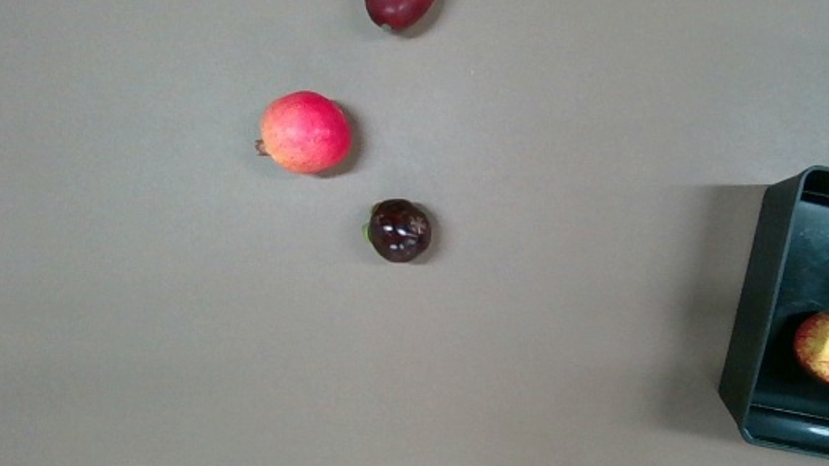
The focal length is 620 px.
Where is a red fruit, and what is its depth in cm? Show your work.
Pixel: (304, 129)
Endpoints: (265, 110), (344, 155)
Apparent size = sqrt((344 - 265)**2 + (155 - 110)**2) = 91 px
True size ~ 7.9 cm
Depth = focal length * true size / apparent size = 620 * 7.9 / 91 = 53.8 cm
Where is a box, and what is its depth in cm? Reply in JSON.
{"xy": [828, 250], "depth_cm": 60.7}
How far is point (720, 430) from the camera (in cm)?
63.5
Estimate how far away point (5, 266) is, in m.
0.648
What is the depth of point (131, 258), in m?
0.641
